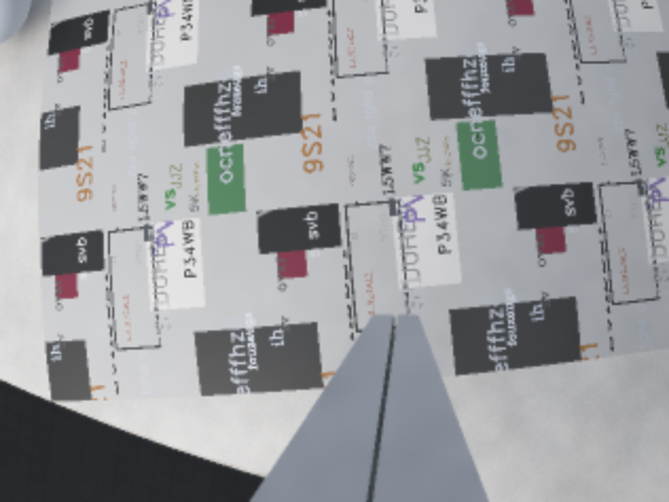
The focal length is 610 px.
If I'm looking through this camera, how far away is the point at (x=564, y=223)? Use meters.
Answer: 0.212 m
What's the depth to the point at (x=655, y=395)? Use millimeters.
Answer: 203 mm
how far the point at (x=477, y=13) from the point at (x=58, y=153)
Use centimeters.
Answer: 17.9 cm
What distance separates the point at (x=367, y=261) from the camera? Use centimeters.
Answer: 21.9 cm
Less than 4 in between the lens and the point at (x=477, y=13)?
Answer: No
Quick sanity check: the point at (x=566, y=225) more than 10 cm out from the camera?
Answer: Yes
